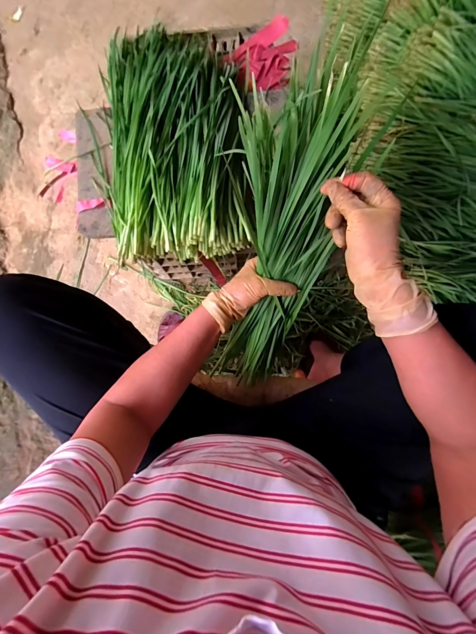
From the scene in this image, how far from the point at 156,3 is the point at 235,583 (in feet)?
4.910

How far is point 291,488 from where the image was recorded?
234 millimetres

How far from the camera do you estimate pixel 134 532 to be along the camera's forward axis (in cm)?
18.7

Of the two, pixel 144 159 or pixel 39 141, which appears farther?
pixel 39 141

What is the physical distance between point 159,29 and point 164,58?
0.117 meters

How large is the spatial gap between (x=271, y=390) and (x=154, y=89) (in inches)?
22.14

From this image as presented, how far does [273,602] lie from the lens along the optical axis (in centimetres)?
17.4

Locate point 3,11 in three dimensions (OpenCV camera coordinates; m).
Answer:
(-0.817, -1.067, 1.013)

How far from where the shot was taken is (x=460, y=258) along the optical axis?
663mm

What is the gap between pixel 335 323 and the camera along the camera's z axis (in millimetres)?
746

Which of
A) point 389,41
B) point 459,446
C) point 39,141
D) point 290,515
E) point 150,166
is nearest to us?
point 290,515

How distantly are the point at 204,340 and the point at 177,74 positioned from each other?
1.573ft

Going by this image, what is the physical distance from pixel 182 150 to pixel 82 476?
0.476 metres

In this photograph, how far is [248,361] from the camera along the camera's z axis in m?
0.466

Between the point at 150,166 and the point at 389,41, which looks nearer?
the point at 150,166

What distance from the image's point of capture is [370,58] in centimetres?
55.7

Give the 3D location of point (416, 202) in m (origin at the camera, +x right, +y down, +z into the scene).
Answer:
(0.359, -0.231, 0.586)

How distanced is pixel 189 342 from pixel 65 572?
25.1cm

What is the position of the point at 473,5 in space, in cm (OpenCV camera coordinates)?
(38.8, -51.5, 47.9)

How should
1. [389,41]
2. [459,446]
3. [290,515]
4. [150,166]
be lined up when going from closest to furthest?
[290,515], [459,446], [150,166], [389,41]

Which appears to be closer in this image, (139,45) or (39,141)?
(139,45)

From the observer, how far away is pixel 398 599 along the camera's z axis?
0.170 meters

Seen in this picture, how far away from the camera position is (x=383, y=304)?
29.4cm
